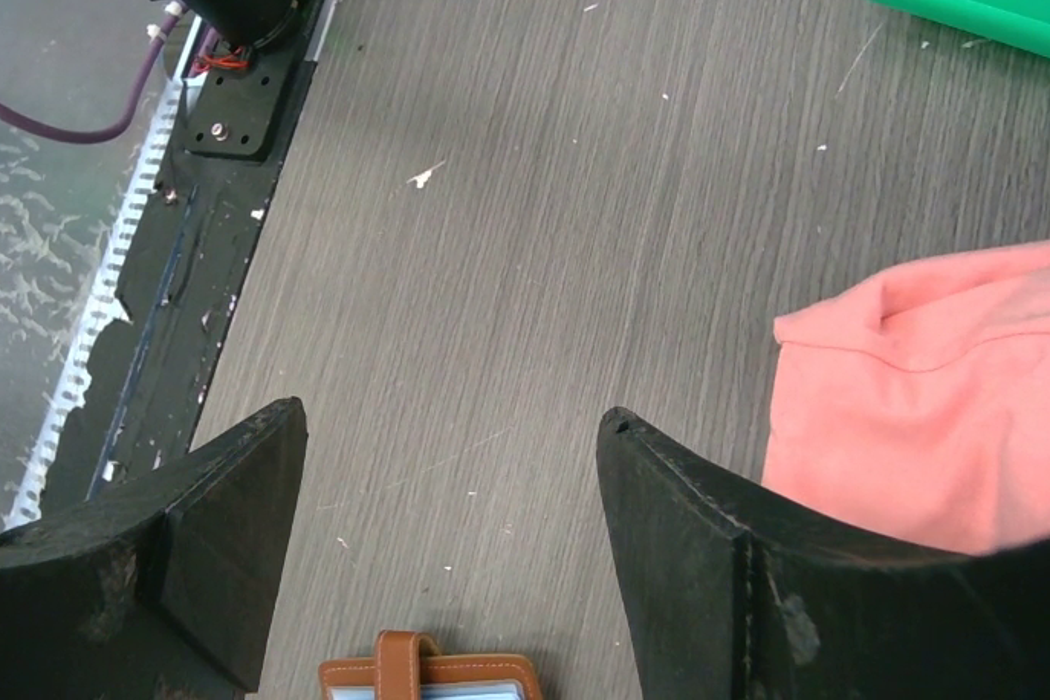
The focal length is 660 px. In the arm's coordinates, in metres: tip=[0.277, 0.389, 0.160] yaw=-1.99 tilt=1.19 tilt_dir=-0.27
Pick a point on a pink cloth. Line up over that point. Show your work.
Pink cloth: at (943, 401)
Spot straight below the gripper: (577, 476)
Offset right in the picture ~ 0.127 m
Offset up in the picture ~ 0.015 m
Picture right, in the arm's axes = (cos(yaw), sin(yaw)) = (cos(-1.99), sin(-1.99)) = (-0.407, -0.913)
Picture up, in the arm's axes = (-sin(yaw), cos(yaw)) = (0.913, -0.407)
Move = offset right * picture right + offset up * picture up = 0.127 * (-0.407, -0.913) + 0.015 * (0.913, -0.407) = (-0.038, -0.122) m
Goal = tip + move = (0.277, 0.389) + (-0.038, -0.122) = (0.239, 0.267) m
Distance to move = sqrt((-0.038)**2 + (-0.122)**2) = 0.128 m
Lined up before the move (within 0.02 m)? 0.128 >= 0.02, so no
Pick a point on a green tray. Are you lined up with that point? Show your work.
Green tray: at (1043, 8)
Spot straight below the gripper: (577, 476)
Offset right in the picture ~ 0.179 m
Offset up in the picture ~ 0.148 m
Picture right, in the arm's axes = (cos(yaw), sin(yaw)) = (cos(-1.99), sin(-1.99)) = (-0.407, -0.913)
Picture up, in the arm's axes = (-sin(yaw), cos(yaw)) = (0.913, -0.407)
Move = offset right * picture right + offset up * picture up = 0.179 * (-0.407, -0.913) + 0.148 * (0.913, -0.407) = (0.062, -0.224) m
Goal = tip + move = (0.277, 0.389) + (0.062, -0.224) = (0.339, 0.165) m
Distance to move = sqrt(0.062**2 + (-0.224)**2) = 0.232 m
Lined up (within 0.02 m)? 0.232 >= 0.02, so no
